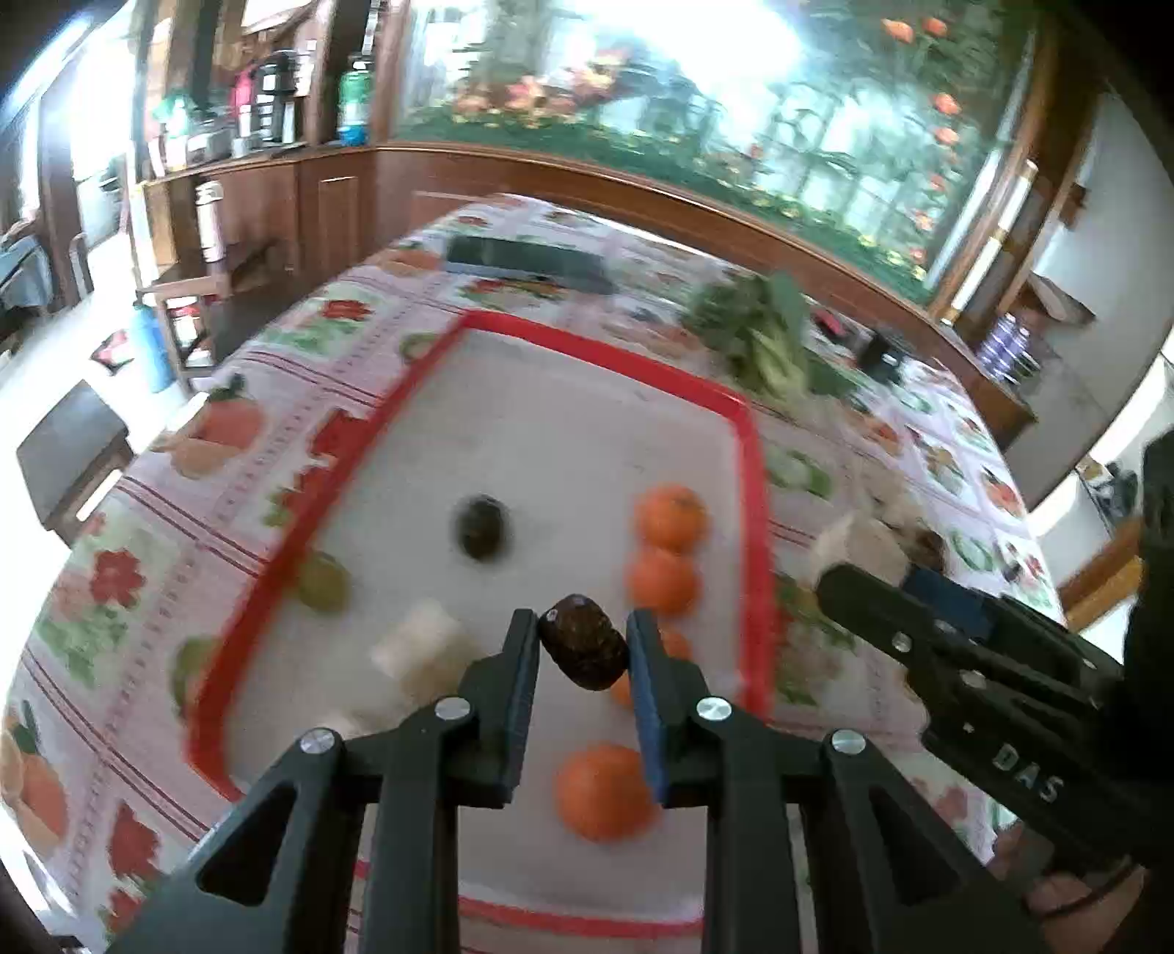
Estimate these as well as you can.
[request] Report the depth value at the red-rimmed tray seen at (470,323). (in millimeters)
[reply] 276 millimeters.
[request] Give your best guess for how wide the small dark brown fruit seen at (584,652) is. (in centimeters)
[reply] 1.9 centimeters.
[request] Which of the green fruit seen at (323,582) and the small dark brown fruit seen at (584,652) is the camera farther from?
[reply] The green fruit.
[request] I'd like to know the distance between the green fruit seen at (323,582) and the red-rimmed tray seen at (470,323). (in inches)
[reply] 7.6 inches.
